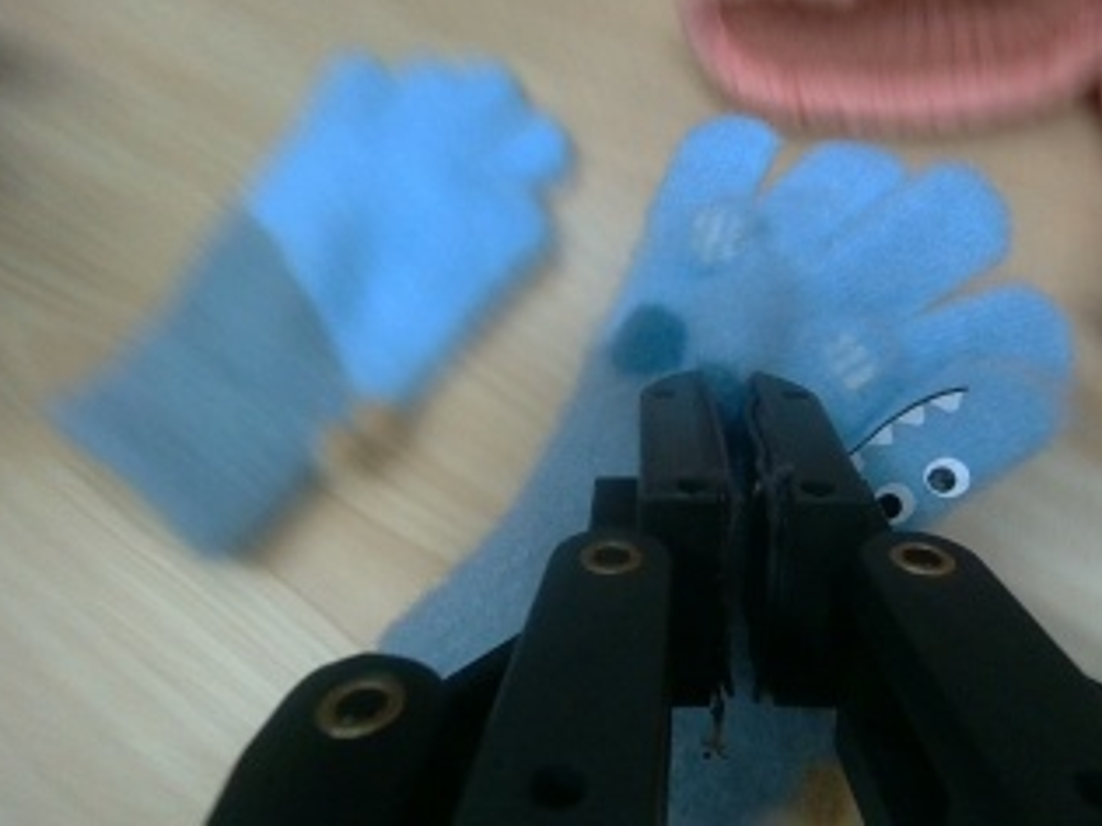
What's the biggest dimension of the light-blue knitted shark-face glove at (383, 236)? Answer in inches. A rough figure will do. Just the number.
5

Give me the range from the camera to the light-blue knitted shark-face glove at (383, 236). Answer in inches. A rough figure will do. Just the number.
7

